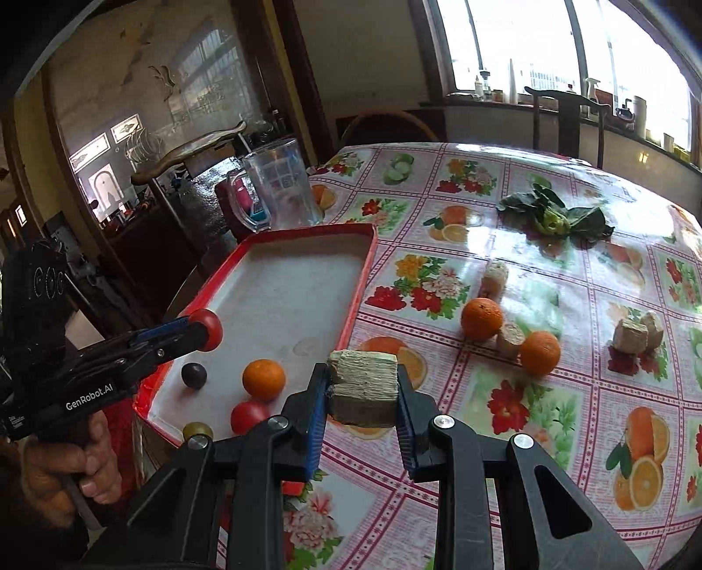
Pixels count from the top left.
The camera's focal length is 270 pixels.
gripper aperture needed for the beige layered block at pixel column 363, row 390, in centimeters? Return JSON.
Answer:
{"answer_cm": 2.7}
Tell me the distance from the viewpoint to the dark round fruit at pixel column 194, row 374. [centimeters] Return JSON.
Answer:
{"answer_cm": 22.1}
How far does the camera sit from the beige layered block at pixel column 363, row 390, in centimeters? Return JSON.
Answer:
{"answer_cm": 9.9}
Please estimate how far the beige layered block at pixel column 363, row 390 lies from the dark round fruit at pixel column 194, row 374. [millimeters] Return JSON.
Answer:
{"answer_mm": 206}
